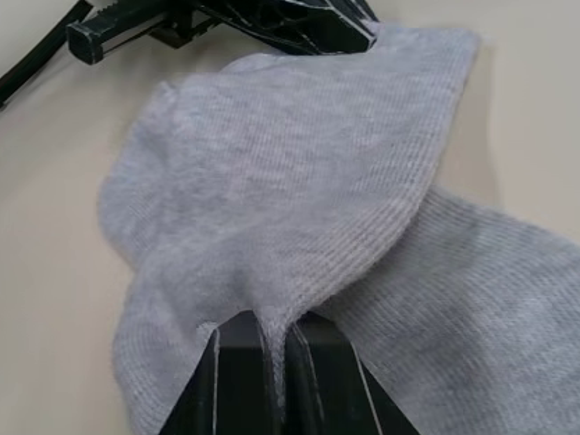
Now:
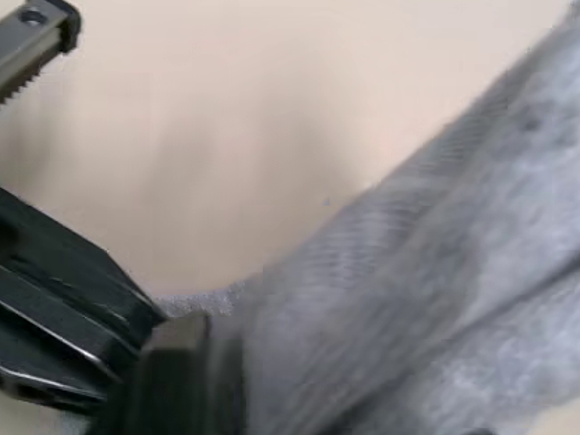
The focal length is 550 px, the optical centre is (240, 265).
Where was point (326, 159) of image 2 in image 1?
[488, 26]
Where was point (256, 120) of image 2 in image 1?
[425, 11]
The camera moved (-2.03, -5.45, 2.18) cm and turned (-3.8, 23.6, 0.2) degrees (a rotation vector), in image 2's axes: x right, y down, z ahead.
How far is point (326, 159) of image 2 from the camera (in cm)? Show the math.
In image 1: (488, 26)
Lens distortion: small
Corrected for the turn = (488, 26) rotated by (3.8, -23.6, -0.2) degrees = (249, 5)
Parallax in y = 5 − 159 = -154 px
Pixels from centre = 5 − 265 = -260 px
Depth = (focal length × move down − pixels from centre × move ahead) / parallax = (550 × (-5.45) − (-260) × 2.18) / (-154) = (-2997.5 − (-566.8)) / (-154) = -2430.7 / (-154) = 15.8 cm
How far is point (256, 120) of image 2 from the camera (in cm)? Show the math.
In image 1: (425, 11)
Lens distortion: small
Corrected for the turn = (425, 11) rotated by (3.8, -23.6, -0.2) degrees = (193, -21)
Parallax in y = -21 − 120 = -141 px
Pixels from centre = -21 − 265 = -286 px
Depth = (focal length × move down − pixels from centre × move ahead) / parallax = (550 × (-5.45) − (-286) × 2.18) / (-141) = (-2997.5 − (-623.48)) / (-141) = -2374.02 / (-141) = 16.8 cm
